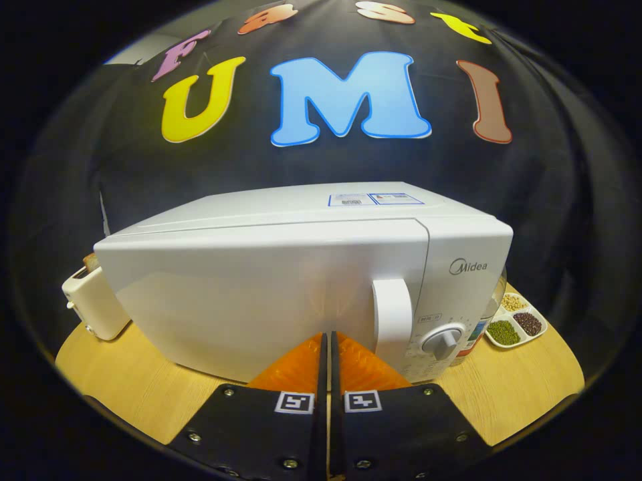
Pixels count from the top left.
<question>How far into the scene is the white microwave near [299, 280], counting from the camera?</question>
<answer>approx. 12.4 cm</answer>
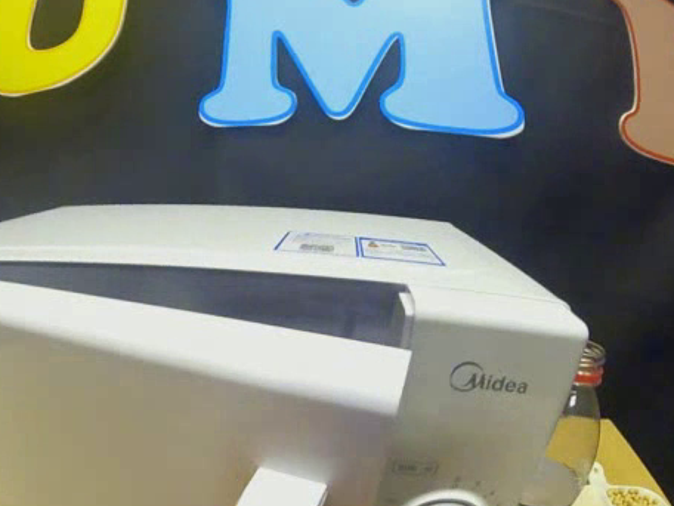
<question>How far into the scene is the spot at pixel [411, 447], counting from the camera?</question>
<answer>approx. 16.8 cm</answer>
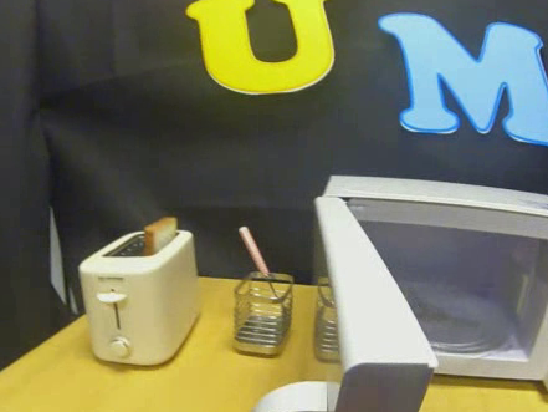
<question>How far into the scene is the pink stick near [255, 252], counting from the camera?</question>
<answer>approx. 65.0 cm</answer>
